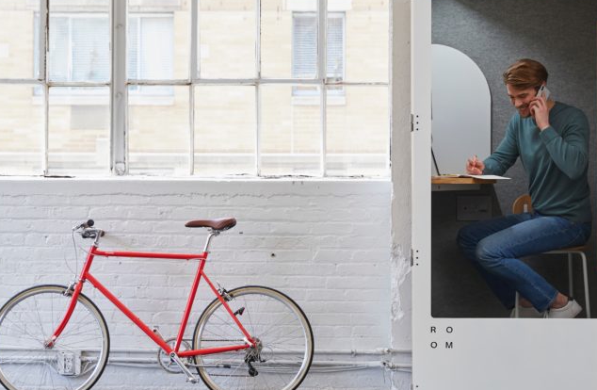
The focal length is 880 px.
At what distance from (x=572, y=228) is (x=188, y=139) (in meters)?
2.09

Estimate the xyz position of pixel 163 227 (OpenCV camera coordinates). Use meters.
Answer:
(-0.74, 0.18, 4.84)

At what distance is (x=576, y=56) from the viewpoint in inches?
168

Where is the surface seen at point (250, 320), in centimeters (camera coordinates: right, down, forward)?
(-26, 68, 481)

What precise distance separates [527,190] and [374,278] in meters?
0.98

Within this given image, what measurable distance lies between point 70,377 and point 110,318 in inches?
14.6

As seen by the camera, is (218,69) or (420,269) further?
(218,69)

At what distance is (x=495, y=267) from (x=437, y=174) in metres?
0.52

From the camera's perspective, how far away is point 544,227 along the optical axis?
4.28 metres

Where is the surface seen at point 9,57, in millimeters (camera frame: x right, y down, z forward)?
(-1642, -778, 4961)

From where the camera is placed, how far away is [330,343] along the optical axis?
486cm

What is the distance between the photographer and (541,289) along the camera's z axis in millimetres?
4254

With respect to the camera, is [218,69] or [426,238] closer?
[426,238]

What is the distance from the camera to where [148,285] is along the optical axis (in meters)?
4.84

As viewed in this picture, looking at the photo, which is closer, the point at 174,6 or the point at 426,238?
the point at 426,238

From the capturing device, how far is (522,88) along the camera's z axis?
433 cm

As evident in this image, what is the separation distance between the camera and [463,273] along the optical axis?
4387mm

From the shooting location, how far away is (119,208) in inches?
191

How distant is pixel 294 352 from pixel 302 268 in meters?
0.45

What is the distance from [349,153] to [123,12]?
1.49 meters

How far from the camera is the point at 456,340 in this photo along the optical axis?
13.6 ft
